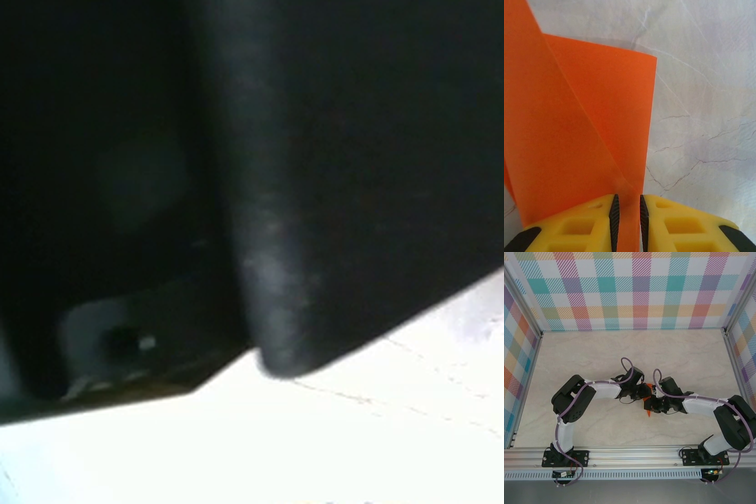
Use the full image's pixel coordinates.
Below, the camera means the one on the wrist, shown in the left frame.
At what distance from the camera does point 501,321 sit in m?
0.11

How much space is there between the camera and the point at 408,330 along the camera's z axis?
0.409ft

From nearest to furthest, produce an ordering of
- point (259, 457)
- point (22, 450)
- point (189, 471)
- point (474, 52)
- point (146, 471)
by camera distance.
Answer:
point (474, 52)
point (259, 457)
point (189, 471)
point (146, 471)
point (22, 450)

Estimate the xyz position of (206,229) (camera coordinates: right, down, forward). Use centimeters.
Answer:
(-0.3, -0.1, 4.5)

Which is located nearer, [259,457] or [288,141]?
[288,141]

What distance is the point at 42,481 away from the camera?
0.981 feet

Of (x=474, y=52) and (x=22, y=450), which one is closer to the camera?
(x=474, y=52)

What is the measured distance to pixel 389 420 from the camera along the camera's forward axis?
132 mm

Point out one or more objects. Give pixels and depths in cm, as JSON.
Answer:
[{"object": "black housing", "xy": [311, 66], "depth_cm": 3.6}]

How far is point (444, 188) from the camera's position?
38 millimetres

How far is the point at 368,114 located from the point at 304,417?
0.407ft

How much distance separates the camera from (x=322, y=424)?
0.15m

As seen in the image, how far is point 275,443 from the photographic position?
0.16 m

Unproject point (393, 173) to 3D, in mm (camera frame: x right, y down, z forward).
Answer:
(8, -4, 38)

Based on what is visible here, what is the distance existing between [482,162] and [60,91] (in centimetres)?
2.4

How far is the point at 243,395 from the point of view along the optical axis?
17.0cm

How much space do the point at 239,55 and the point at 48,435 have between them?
270 mm
